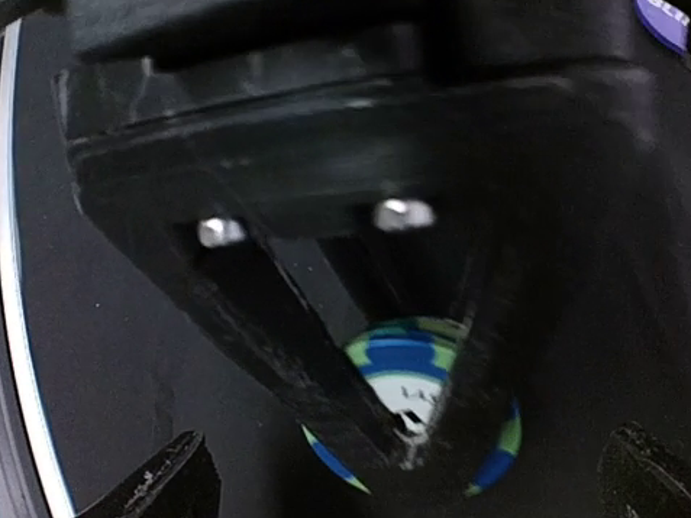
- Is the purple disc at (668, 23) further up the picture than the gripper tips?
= yes
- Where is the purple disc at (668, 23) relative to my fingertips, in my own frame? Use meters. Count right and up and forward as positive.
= [0.105, 0.082, 0.120]
